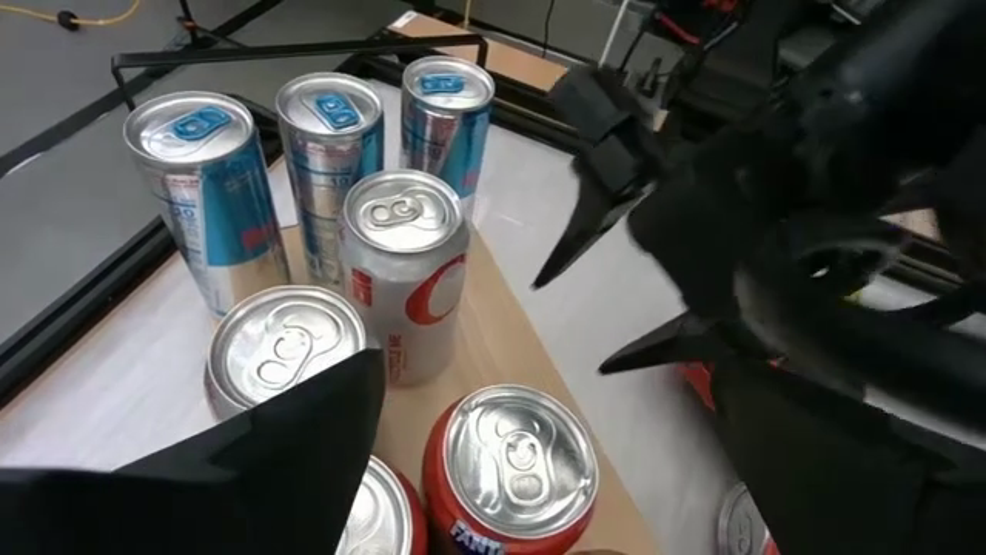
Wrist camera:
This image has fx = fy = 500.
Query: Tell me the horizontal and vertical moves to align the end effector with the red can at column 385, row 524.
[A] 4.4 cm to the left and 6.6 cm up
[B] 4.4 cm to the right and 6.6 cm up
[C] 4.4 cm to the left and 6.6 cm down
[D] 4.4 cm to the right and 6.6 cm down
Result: [C]
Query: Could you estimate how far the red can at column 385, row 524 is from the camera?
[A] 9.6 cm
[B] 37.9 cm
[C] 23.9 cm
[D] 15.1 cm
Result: [D]
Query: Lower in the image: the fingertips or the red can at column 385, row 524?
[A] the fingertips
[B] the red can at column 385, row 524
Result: [B]
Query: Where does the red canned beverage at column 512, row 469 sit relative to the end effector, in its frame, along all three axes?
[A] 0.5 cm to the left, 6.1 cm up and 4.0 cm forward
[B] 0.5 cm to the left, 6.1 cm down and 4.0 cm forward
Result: [B]
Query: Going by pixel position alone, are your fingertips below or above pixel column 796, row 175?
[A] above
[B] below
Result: [B]
